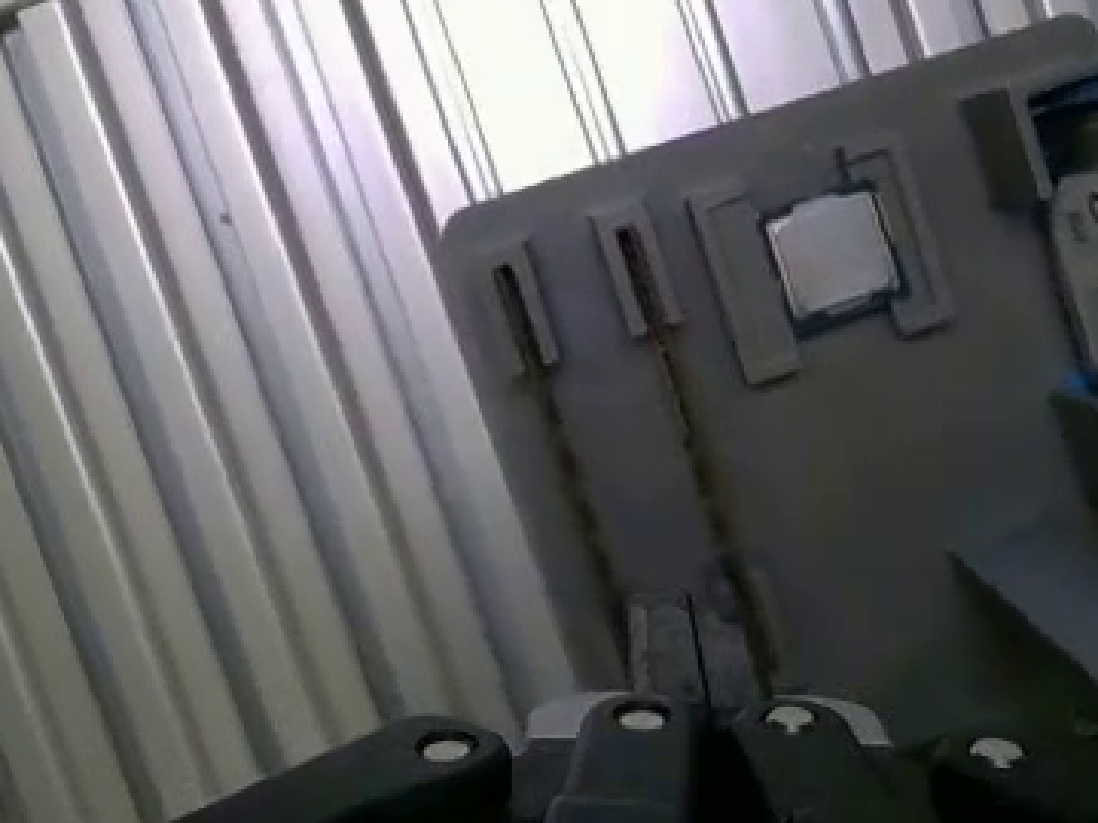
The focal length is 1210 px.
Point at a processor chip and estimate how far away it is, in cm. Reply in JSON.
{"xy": [840, 260], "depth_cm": 34.8}
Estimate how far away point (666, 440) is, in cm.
35.8
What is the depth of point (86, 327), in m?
0.361
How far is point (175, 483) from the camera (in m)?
0.363
